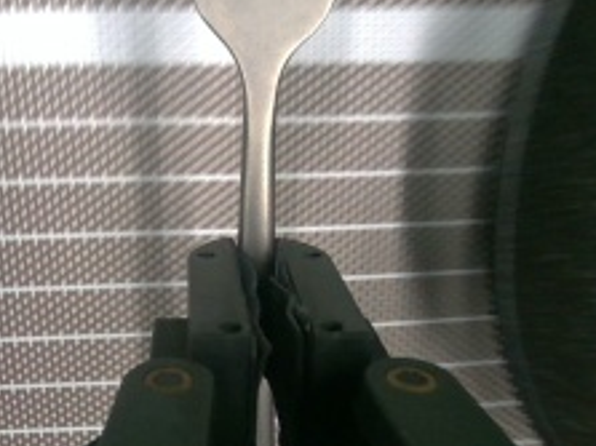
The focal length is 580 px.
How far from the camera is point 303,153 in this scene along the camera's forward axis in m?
0.14

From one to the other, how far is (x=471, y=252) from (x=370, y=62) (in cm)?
5.3

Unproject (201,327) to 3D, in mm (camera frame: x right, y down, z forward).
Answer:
(-13, 14, 78)

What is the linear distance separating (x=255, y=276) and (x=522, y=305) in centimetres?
6.7

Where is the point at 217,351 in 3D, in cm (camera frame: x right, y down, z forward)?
(-1.1, 1.7, 7.6)

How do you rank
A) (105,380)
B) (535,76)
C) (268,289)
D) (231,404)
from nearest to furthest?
1. (231,404)
2. (268,289)
3. (535,76)
4. (105,380)

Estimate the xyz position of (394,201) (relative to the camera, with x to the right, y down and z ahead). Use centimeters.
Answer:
(2.2, -0.5, 14.4)

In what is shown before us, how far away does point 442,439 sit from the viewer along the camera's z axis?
2.45 inches

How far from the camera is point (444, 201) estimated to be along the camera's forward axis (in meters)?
0.15

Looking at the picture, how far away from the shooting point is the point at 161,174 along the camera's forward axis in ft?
0.43

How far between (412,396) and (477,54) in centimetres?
9.5

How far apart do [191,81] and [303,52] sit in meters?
0.03

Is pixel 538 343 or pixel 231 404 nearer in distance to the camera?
pixel 231 404

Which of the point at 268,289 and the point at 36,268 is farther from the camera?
the point at 36,268

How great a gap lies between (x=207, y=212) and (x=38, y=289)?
0.04 meters

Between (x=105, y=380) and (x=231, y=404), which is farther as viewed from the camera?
(x=105, y=380)

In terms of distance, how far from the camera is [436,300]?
15.3 cm

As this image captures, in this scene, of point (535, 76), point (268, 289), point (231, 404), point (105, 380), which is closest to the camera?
point (231, 404)

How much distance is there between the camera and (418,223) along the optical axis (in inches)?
5.77

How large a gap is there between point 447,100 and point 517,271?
0.04 m

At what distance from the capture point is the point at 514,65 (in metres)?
0.14

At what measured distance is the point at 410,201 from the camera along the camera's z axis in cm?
14.5

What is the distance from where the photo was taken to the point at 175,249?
0.442ft
